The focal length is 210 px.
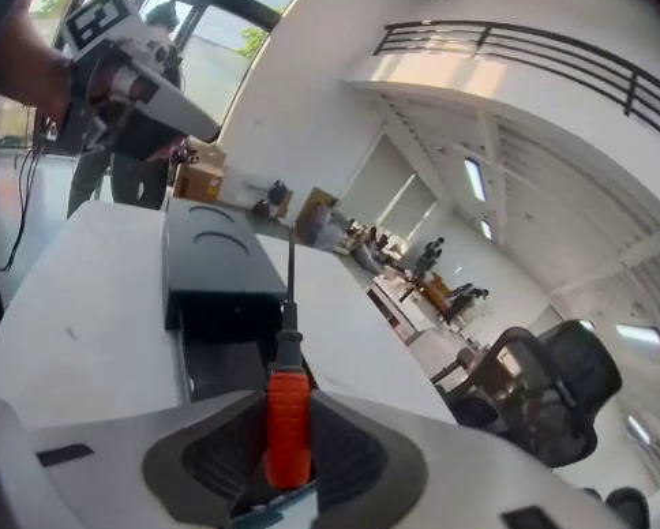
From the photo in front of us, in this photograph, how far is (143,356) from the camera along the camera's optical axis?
15.1cm

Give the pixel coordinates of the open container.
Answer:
(217,361)

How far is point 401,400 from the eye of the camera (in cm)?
33.2

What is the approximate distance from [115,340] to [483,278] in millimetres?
6888

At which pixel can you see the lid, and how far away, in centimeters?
(212,254), 24.3 centimeters

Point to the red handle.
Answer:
(287, 428)

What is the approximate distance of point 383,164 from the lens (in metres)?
4.209

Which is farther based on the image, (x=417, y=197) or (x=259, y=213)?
(x=417, y=197)

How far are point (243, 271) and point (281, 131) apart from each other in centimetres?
328.3

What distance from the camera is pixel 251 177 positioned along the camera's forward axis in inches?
117.65

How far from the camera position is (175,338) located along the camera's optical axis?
0.623ft

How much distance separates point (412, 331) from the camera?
1.626m

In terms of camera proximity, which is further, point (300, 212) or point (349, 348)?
point (300, 212)

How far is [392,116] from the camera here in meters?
3.453

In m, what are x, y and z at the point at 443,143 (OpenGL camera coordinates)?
(2.085, 2.171, -3.327)

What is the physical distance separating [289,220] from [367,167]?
75.45 inches

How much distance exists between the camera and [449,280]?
19.357 ft

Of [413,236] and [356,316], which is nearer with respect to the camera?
[356,316]

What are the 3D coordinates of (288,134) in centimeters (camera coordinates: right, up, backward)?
(-56.7, 200.7, -285.5)

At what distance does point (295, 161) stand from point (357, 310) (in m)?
3.308
